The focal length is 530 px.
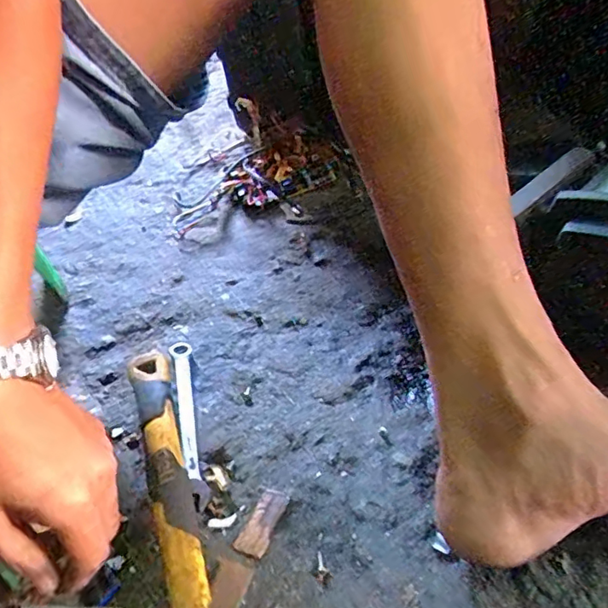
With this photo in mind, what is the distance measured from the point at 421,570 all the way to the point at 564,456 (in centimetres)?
12.0

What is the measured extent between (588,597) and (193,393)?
32.4 centimetres

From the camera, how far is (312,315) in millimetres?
532

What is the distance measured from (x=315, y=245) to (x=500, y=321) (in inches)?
12.75

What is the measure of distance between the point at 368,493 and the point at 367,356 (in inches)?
5.43

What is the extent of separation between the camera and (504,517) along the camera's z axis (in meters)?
0.30

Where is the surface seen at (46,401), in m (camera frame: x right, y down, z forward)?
(-0.149, 0.056, 0.310)

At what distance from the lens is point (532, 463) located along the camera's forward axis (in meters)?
0.30

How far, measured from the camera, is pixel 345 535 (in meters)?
0.36

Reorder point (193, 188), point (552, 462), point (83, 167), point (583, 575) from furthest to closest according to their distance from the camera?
point (193, 188) > point (83, 167) > point (583, 575) > point (552, 462)

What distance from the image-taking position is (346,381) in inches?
18.30

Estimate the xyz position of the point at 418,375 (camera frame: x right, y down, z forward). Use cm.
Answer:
(10.0, 6.2, 46.1)

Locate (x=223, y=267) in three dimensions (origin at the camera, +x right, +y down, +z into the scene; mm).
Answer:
(-89, -41, 595)

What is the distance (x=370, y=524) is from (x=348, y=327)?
0.20 metres

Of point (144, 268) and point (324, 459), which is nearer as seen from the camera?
point (324, 459)

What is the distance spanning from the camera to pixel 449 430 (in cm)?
32.5

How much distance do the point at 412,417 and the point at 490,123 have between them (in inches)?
8.94

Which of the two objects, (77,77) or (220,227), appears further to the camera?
(220,227)

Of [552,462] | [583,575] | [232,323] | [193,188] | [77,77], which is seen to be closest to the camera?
[552,462]

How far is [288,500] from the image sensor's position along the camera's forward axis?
0.38m

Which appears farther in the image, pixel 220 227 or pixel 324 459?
pixel 220 227

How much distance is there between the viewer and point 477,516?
30.4 cm

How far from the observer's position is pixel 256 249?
0.62 meters
